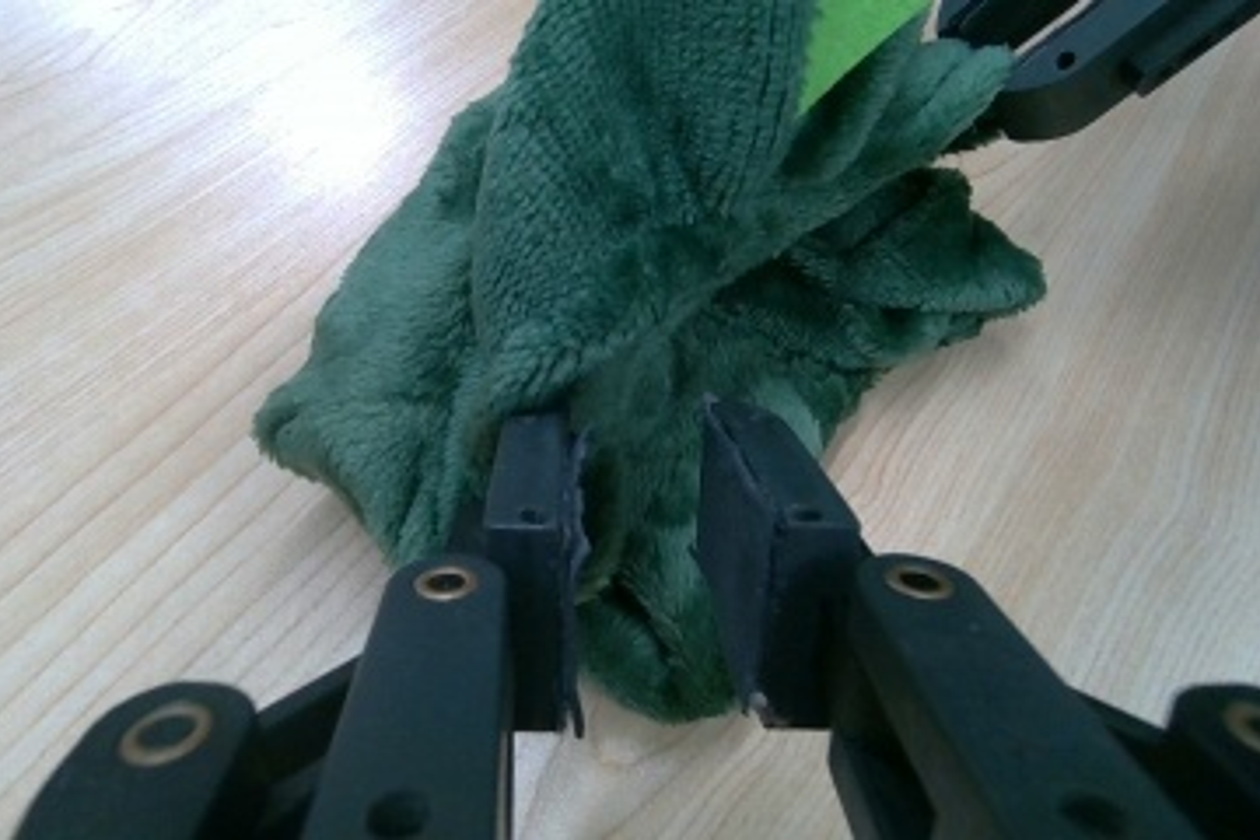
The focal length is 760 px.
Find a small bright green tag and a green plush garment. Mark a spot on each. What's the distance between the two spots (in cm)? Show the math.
Small bright green tag: pixel (834, 54), depth ~ 10.8 cm
Green plush garment: pixel (666, 239), depth ~ 9.7 cm
Difference in the image plane ~ 3.9 cm
Depth difference = 10.8 - 9.7 = 1.1 cm
Distance = sqrt(difference in the image plane**2 + depth difference**2) = sqrt(3.9**2 + 1.1**2) = 4.1 cm
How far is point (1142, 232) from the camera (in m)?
0.214
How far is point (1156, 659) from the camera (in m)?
0.154
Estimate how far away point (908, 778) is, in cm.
6.4
